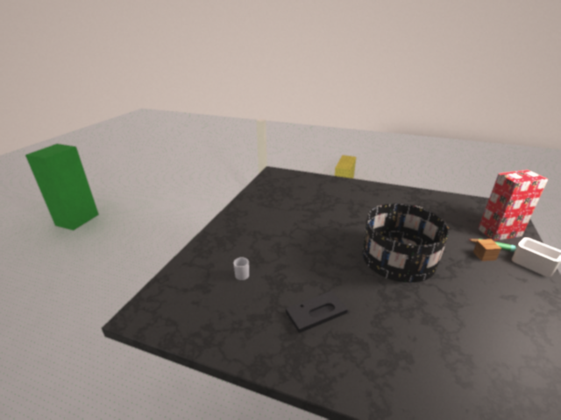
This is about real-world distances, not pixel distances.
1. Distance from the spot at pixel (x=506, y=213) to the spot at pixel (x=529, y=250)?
114 millimetres.
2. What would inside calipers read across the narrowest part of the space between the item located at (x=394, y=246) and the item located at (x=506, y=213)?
202 millimetres.
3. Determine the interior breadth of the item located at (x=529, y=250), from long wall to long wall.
45 millimetres.
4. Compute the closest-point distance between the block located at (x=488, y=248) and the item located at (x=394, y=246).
113 millimetres.
